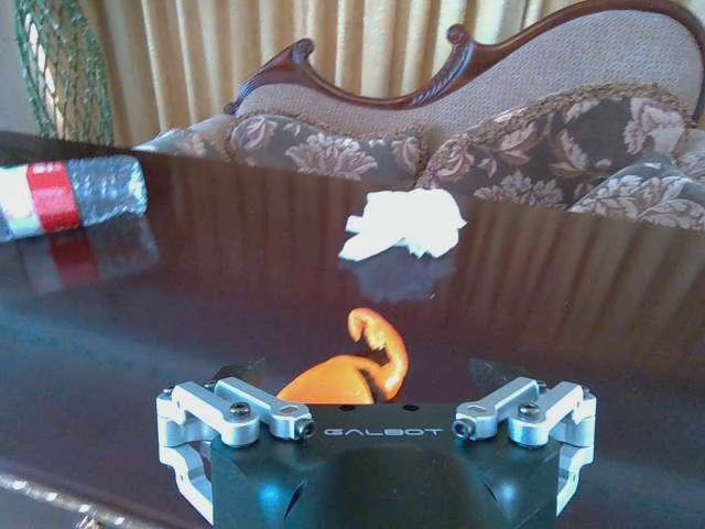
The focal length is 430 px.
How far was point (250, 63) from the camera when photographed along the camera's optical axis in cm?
224.2

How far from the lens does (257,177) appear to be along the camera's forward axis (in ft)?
1.79

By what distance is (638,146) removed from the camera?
120.4 centimetres

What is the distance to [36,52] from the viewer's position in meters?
1.75

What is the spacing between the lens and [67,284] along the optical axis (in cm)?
33.6

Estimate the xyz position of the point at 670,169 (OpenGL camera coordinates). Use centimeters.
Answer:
(71.7, 22.0, -95.1)

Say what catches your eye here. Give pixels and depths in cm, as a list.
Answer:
- scrap [349, 376]: 24.6 cm

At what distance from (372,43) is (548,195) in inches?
47.39

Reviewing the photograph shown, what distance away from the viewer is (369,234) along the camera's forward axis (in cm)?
39.4

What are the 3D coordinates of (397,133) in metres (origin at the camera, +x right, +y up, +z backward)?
(0.175, 0.474, -1.523)

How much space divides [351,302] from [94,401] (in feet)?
0.59

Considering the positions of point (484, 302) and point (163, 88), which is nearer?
point (484, 302)

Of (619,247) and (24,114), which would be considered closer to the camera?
(619,247)

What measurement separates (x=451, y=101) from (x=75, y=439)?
157.9 cm

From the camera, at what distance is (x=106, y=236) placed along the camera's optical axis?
1.322ft

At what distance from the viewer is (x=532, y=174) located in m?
1.31

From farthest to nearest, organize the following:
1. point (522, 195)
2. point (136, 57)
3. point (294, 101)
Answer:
point (136, 57) > point (294, 101) > point (522, 195)

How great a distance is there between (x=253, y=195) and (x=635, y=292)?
1.284 ft
